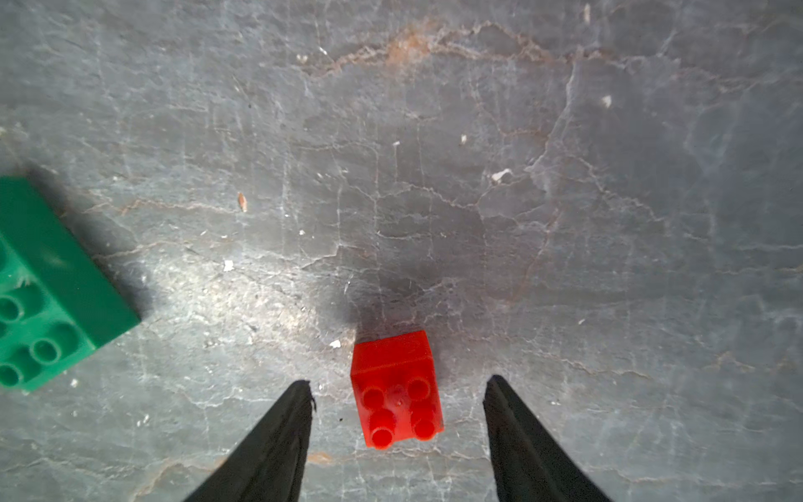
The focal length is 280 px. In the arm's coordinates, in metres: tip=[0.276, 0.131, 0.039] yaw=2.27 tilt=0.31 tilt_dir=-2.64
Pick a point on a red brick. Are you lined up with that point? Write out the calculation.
Red brick: at (393, 369)
Where the gripper would land: (396, 395)
Error right in the image: about -0.001 m
Error up in the image: about 0.008 m
Image right, in the arm's axes = (cos(yaw), sin(yaw)) = (cos(2.27), sin(2.27)) = (-0.644, 0.765)
Image up, in the arm's axes = (-sin(yaw), cos(yaw)) = (-0.765, -0.644)
Move = error right * image right + error up * image up = -0.001 * (-0.644, 0.765) + 0.008 * (-0.765, -0.644) = (-0.005, -0.006) m
Target = tip + move = (0.276, 0.131) + (-0.005, -0.006) = (0.271, 0.125) m
Length of the move = sqrt((-0.005)^2 + (-0.006)^2) = 0.008 m
Lined up (within 0.02 m)? 0.008 < 0.02, so yes
